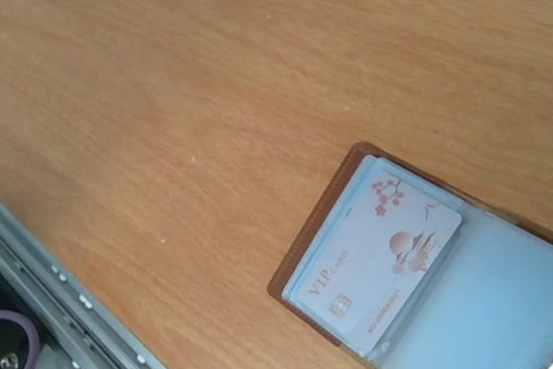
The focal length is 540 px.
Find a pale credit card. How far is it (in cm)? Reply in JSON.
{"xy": [375, 258], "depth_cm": 28.7}
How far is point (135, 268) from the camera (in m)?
0.38
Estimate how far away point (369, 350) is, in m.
0.28
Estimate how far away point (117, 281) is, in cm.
39.0
